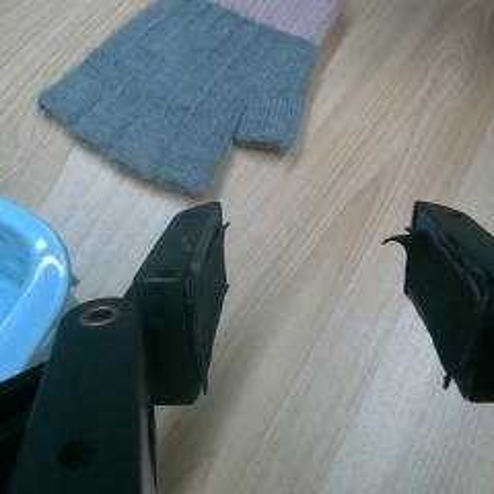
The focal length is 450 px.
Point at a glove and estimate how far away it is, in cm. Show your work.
Pixel: (190, 87)
Edge pixels: (40, 97), (305, 97)
Span in the image = 305 − 40 = 265 px
True span ≈ 12.6 cm
Distance = focal length × true span ÷ span in the image = 450 × 12.6 ÷ 265 = 21.4 cm
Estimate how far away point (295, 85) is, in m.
0.23
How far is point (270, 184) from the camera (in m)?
0.21
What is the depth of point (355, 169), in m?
0.22
